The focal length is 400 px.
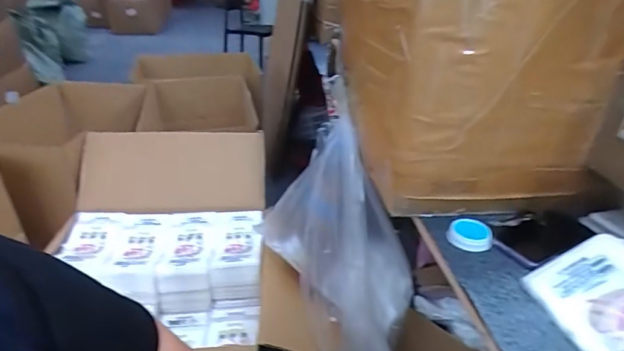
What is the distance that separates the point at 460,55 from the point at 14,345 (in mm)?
547

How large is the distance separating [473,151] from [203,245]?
0.77 m

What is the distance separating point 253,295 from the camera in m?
1.02

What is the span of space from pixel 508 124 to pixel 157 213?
0.96 metres

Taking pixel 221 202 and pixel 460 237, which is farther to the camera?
pixel 221 202

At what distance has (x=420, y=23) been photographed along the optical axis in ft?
1.87

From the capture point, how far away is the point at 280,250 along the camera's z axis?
950mm

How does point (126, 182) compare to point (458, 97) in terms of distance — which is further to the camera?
point (126, 182)

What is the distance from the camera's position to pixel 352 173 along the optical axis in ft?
2.54

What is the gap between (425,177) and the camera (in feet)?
2.12

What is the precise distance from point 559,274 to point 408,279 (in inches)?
15.57

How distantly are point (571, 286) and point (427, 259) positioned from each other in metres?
0.77

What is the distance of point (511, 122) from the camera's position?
0.59m

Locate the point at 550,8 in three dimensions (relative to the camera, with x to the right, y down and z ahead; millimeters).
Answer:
(299, -209, 504)

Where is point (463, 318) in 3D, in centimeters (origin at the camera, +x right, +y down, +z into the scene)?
(34.6, 32.7, 91.8)

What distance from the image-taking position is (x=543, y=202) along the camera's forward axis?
67.3 centimetres

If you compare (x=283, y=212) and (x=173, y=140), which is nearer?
(x=283, y=212)

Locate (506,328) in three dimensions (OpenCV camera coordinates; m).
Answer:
(0.234, 0.184, 0.484)

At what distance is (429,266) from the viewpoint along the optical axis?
4.108ft

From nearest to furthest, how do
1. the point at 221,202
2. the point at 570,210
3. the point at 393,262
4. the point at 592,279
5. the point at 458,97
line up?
1. the point at 592,279
2. the point at 458,97
3. the point at 570,210
4. the point at 393,262
5. the point at 221,202

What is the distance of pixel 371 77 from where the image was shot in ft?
2.20

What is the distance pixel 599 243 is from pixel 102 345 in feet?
1.94

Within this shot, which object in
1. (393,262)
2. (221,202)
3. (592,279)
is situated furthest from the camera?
(221,202)
